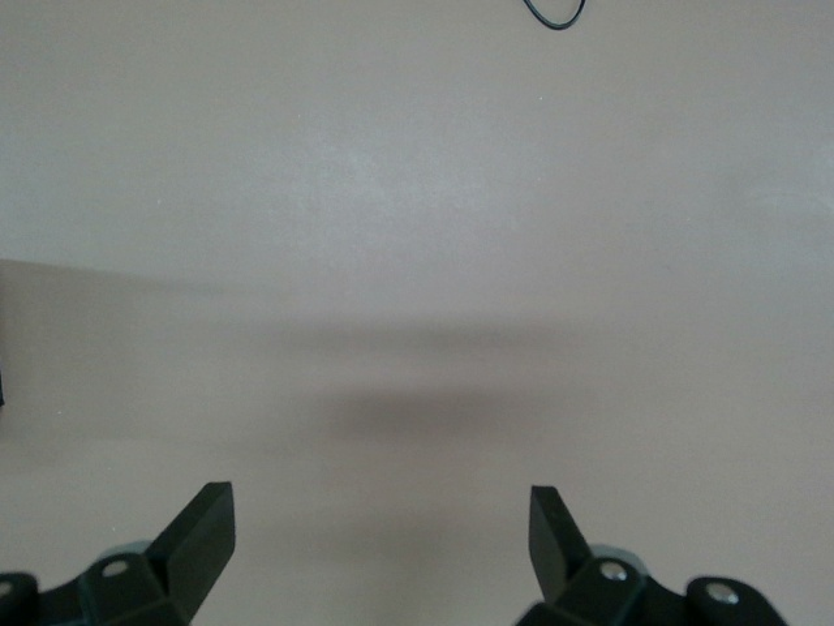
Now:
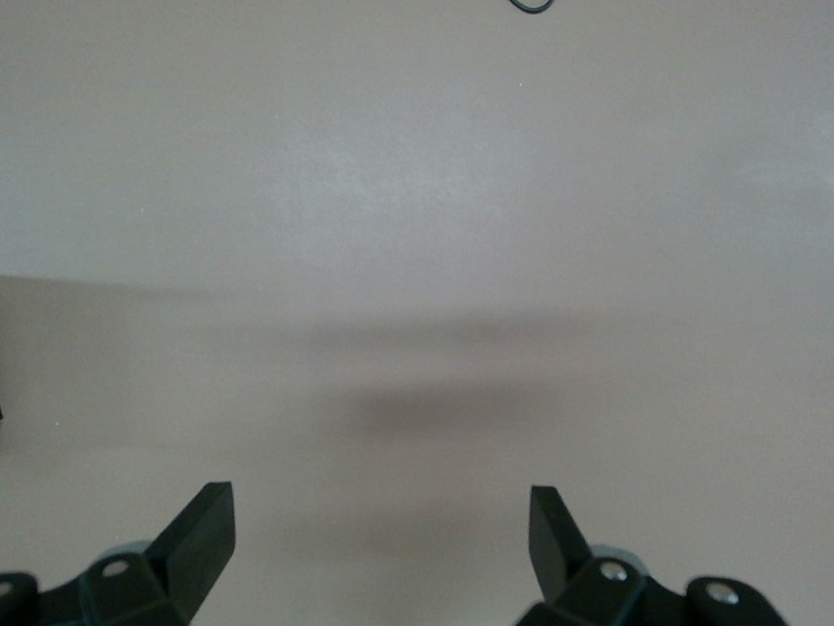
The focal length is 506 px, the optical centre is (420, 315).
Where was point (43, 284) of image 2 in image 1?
[54, 271]
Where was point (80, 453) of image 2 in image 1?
[81, 443]
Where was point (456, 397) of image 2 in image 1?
[463, 402]
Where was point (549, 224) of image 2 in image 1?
[562, 236]
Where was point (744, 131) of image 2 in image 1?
[755, 155]
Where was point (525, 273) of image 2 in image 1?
[537, 283]
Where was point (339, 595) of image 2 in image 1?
[335, 596]
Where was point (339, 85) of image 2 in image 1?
[363, 88]
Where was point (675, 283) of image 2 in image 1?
[682, 300]
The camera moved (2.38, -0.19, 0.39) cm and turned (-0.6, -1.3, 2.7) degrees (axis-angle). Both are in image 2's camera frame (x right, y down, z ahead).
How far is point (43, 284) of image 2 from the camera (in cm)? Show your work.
Same point in image 1: (54, 271)
Lens distortion: small
Without the rotation = (54, 271) rotated by (0.6, 1.3, -2.7) degrees = (69, 283)
Parallax in x = 69 − 43 = 26 px
Pixels from centre = 69 − 420 = -351 px
Depth = (focal length × move right − pixels from centre × move ahead) ÷ parallax = (506 × 2.38 − (-351) × 0.39) ÷ 26 = (1204.28 − (-136.89)) ÷ 26 = 1341.17 ÷ 26 = 51.6 cm
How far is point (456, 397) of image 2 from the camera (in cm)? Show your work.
Same point in image 1: (463, 402)
Lens distortion: small
Without the rotation = (463, 402) rotated by (0.6, 1.3, -2.7) degrees = (478, 394)
Parallax in x = 478 − 456 = 22 px
Pixels from centre = 478 − 420 = 58 px
Depth = (focal length × move right − pixels from centre × move ahead) ÷ parallax = (506 × 2.38 − 58 × 0.39) ÷ 22 = (1204.28 − 22.62) ÷ 22 = 1181.66 ÷ 22 = 53.7 cm
